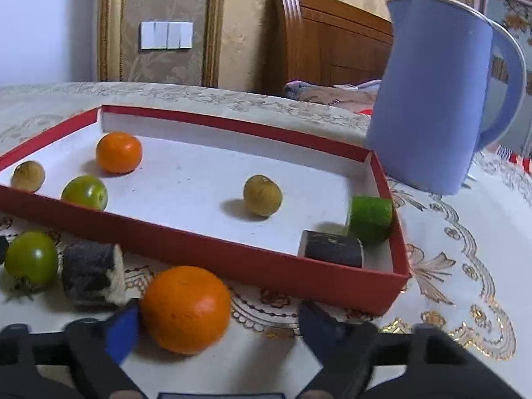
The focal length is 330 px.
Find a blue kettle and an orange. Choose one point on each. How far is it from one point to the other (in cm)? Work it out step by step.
Blue kettle: at (425, 135), depth ≈ 30.6 cm
Orange: at (185, 304), depth ≈ 12.1 cm
Offset in the image plane ≈ 27.7 cm
Depth offset = 30.6 - 12.1 = 18.5 cm
Distance = sqrt(offset in the image plane^2 + depth offset^2) = sqrt(27.7^2 + 18.5^2) = 33.3 cm
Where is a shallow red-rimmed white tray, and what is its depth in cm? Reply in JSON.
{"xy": [178, 210], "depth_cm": 24.6}
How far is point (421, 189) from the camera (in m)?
0.332
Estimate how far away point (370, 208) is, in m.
0.211
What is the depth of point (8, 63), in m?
0.736
